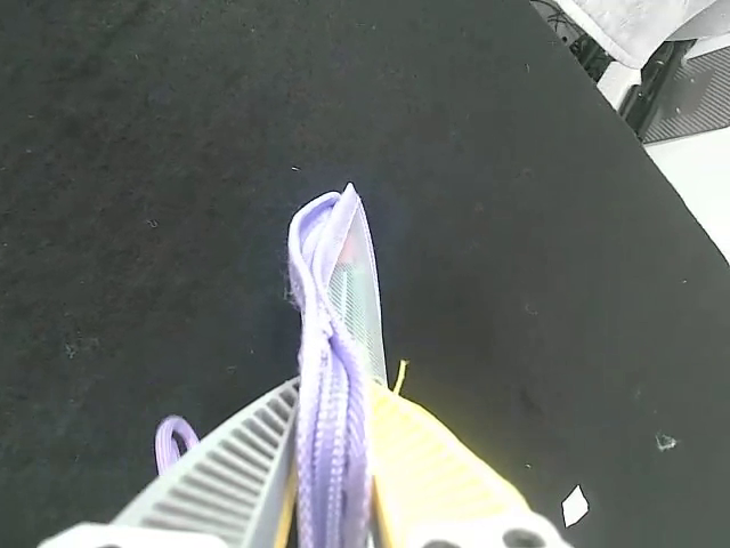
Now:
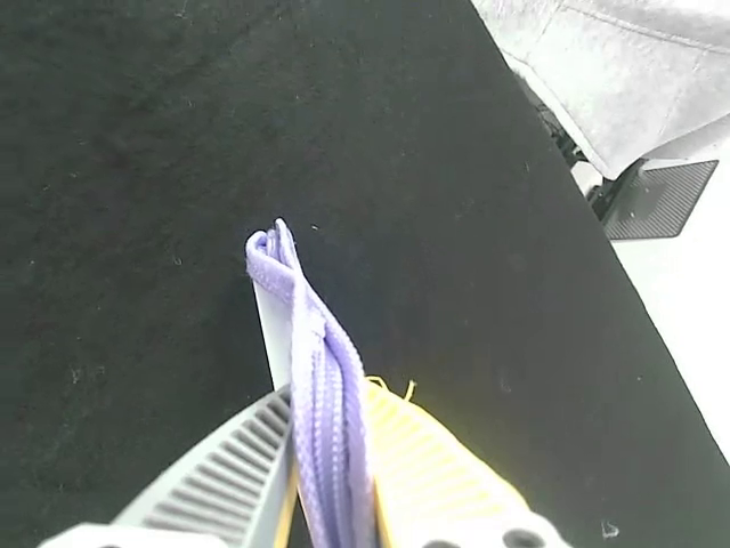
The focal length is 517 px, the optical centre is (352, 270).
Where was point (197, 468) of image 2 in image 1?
on the gripper
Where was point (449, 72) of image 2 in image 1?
out of view
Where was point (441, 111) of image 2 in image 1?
out of view
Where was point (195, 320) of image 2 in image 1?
[183, 281]
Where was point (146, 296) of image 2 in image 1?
[128, 264]
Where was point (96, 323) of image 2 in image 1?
[82, 297]
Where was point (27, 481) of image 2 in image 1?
[43, 456]
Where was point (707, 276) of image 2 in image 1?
out of view
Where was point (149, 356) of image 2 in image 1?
[143, 323]
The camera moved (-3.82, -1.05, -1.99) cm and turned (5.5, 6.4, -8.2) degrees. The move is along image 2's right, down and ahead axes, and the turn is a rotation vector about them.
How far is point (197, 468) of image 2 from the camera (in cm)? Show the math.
Match in image 1: it moves with the camera, so can't triangulate
Estimated depth ≈ 9.1 cm
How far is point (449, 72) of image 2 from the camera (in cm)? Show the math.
Match in image 1: out of view, so can't triangulate
Estimated depth ≈ 39.9 cm
